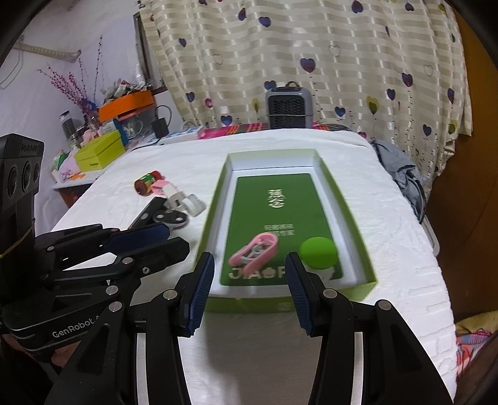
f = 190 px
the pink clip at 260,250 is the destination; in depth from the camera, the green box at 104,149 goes closer
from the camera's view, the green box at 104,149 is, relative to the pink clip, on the left.
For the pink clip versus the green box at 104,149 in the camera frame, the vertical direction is down.
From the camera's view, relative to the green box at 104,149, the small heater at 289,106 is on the right.
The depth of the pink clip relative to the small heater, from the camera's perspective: closer.
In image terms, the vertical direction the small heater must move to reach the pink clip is down.
